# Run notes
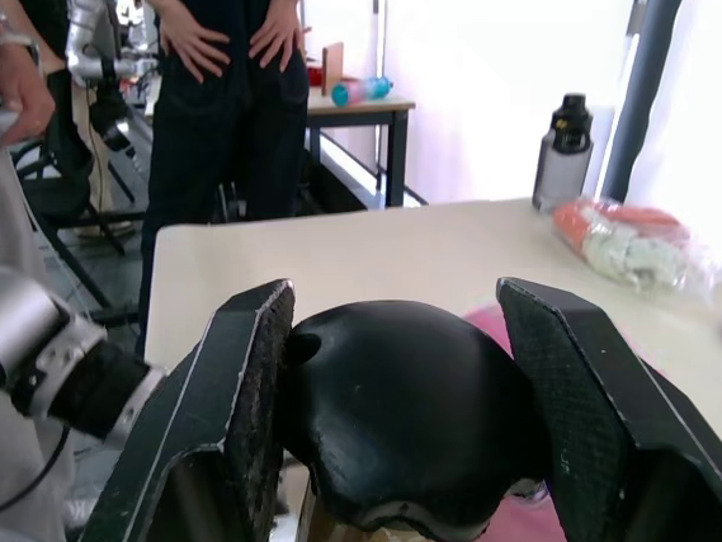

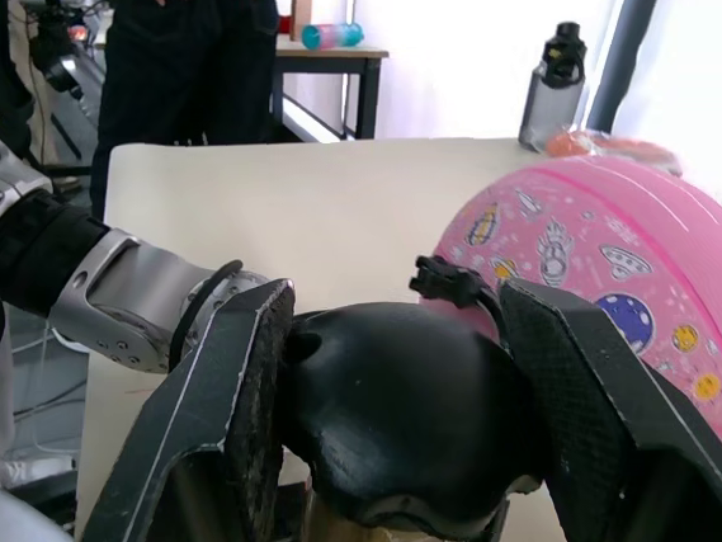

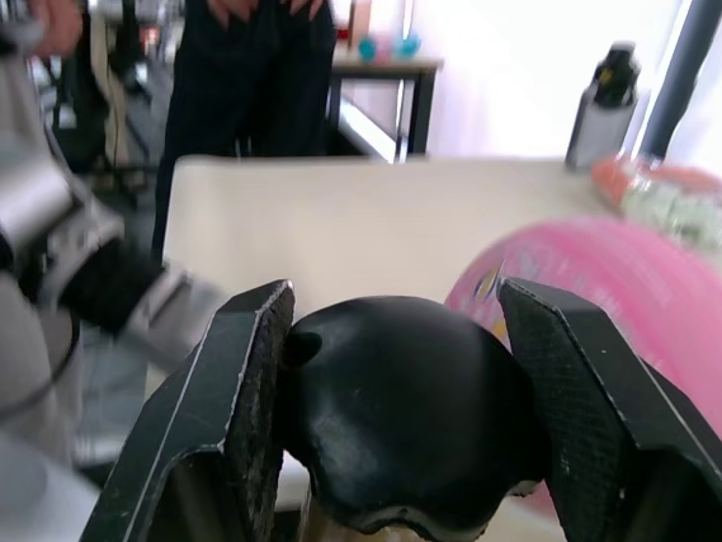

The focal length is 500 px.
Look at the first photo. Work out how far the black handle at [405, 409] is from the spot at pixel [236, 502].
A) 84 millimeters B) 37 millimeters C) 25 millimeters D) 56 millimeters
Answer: C
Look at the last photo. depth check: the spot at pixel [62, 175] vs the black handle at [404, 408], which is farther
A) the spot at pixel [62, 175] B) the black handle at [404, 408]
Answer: A
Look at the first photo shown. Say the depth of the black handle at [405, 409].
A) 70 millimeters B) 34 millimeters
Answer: A
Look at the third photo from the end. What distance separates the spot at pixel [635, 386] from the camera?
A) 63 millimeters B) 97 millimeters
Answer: A
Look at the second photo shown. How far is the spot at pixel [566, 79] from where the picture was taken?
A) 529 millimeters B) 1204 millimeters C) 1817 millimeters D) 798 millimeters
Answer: D
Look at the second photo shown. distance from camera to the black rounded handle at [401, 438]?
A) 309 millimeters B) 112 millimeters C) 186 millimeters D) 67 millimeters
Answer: D
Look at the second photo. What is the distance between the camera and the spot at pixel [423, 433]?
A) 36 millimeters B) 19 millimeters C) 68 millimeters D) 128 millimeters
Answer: C
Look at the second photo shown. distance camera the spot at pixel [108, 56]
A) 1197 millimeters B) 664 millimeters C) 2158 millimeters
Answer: A
